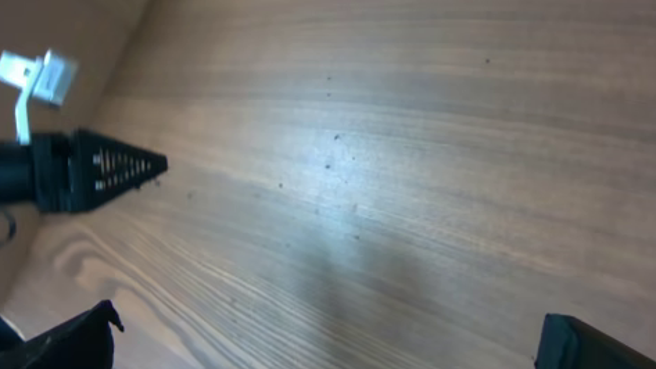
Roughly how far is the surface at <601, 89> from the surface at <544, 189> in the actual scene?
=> 124 millimetres
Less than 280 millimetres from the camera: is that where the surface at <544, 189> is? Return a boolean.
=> false
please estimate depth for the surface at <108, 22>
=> 989 millimetres
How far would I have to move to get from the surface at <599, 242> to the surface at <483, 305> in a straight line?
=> 127 millimetres
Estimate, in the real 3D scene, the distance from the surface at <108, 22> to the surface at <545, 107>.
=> 924 millimetres
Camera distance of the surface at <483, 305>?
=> 462 millimetres
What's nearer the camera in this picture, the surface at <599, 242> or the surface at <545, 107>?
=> the surface at <599, 242>
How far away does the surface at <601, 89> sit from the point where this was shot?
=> 468 millimetres
